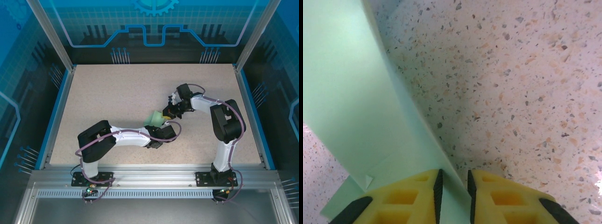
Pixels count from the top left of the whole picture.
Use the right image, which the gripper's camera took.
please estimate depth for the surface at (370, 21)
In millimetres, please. 127 millimetres, roughly.
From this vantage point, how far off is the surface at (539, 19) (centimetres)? Depth: 8.7 centimetres.
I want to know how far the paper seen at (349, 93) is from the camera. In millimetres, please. Close to 124 millimetres.
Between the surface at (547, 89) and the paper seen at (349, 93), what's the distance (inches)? Straight line: 4.8 inches.
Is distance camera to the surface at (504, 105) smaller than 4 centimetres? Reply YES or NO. NO.
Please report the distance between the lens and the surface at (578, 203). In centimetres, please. The surface at (578, 203) sits about 8.3 centimetres away.
